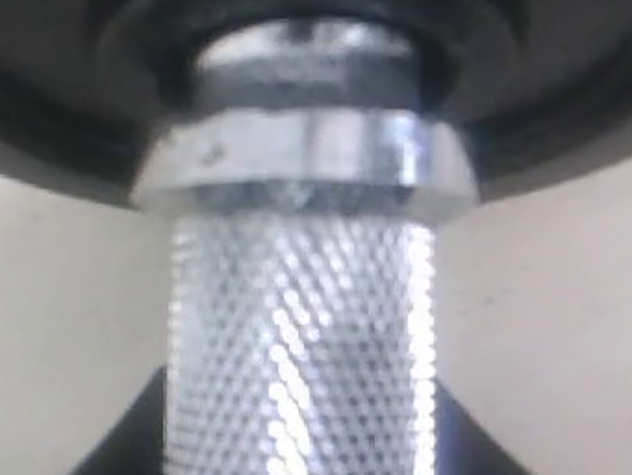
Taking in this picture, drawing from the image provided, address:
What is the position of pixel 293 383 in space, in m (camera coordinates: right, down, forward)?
(-0.002, 0.014, 0.084)

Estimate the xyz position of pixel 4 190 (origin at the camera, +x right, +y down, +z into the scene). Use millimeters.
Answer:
(-48, -7, 140)

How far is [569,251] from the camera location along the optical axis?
0.461ft

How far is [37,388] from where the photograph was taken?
134 millimetres

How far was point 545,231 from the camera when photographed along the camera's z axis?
5.56 inches

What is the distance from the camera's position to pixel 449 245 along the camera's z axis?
142 millimetres

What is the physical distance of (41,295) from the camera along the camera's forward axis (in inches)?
5.37

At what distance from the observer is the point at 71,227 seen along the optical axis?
138 millimetres

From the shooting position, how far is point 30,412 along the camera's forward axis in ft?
0.436

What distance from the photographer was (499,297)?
14.0 centimetres

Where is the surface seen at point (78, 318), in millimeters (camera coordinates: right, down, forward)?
(-36, 12, 135)

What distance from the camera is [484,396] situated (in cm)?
13.8
